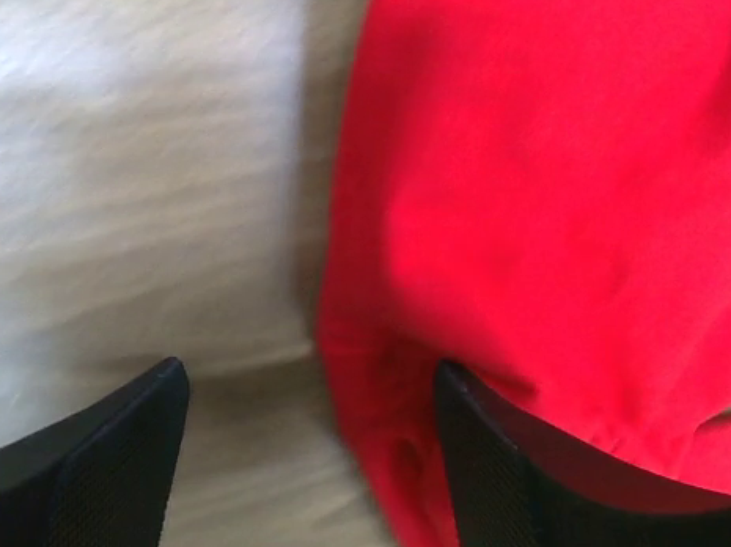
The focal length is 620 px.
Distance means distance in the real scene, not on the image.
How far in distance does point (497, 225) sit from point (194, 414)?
0.09 m

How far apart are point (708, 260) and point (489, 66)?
0.08 meters

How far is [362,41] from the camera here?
0.13 meters

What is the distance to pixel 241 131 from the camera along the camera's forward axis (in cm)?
14.4

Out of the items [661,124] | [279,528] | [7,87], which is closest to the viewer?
[7,87]

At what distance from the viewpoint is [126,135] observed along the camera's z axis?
0.444 ft

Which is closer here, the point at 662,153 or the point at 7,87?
the point at 7,87

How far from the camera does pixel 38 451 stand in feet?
0.28

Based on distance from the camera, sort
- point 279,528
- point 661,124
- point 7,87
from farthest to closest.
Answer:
point 279,528 → point 661,124 → point 7,87

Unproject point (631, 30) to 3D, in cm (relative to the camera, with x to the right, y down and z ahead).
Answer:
(5.8, -5.3, 13.8)

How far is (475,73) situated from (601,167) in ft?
0.13

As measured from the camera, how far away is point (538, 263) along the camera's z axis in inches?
5.97

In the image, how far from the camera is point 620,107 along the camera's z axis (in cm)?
14.3

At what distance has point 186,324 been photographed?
148 millimetres

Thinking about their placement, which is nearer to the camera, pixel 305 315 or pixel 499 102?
pixel 499 102

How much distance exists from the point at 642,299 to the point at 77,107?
0.466ft

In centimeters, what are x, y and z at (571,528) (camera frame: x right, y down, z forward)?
(2.2, 2.7, 6.5)

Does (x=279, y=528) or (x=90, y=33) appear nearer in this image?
(x=90, y=33)

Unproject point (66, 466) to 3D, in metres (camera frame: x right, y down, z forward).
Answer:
(-0.041, 0.027, 0.082)

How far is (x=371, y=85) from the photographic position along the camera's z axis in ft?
0.44

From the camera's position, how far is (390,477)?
164mm

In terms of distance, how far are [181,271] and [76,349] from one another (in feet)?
0.10

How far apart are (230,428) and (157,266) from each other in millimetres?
46
